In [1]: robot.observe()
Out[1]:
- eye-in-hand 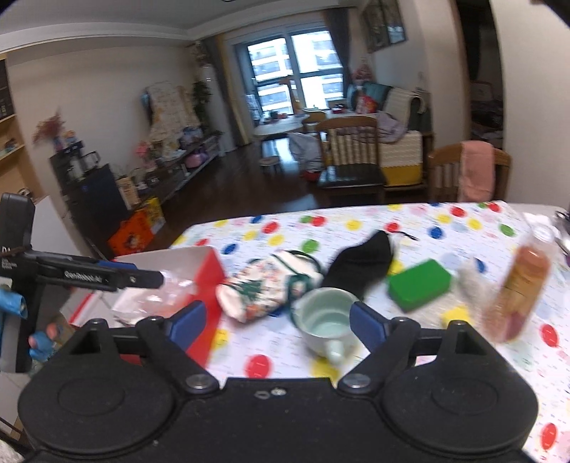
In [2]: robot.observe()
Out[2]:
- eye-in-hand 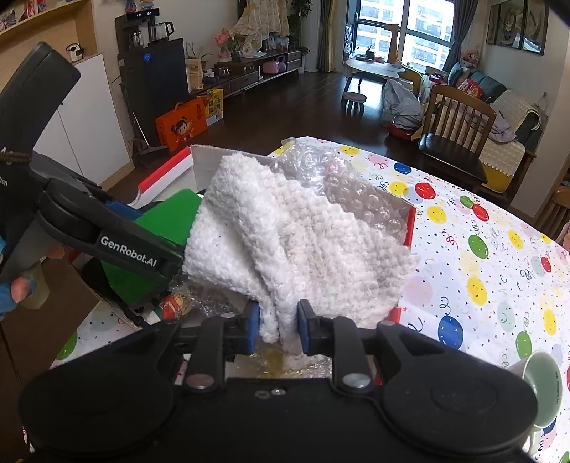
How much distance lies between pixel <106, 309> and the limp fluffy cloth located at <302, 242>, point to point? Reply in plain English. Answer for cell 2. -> Somewhere around 268 mm.
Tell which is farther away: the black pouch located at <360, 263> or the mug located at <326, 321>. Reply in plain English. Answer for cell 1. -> The farther one is the black pouch.
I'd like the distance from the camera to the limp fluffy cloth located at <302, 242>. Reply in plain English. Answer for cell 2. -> The limp fluffy cloth located at <302, 242> sits about 166 mm away.
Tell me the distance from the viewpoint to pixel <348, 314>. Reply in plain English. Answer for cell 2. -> I'd say 154 mm.
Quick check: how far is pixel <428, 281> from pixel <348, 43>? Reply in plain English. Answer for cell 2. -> Estimated: 5020 mm.
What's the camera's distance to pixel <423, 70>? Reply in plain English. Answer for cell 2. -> 3205 mm.
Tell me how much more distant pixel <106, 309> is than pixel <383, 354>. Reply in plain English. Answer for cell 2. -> About 199 mm further away.
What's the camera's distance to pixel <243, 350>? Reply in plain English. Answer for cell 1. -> Close to 410 mm.
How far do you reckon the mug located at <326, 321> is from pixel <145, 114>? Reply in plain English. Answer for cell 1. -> Around 3578 mm.
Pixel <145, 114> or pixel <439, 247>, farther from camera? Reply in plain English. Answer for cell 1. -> Farther: pixel <145, 114>
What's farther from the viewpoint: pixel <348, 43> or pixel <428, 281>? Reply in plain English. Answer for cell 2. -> Pixel <348, 43>.
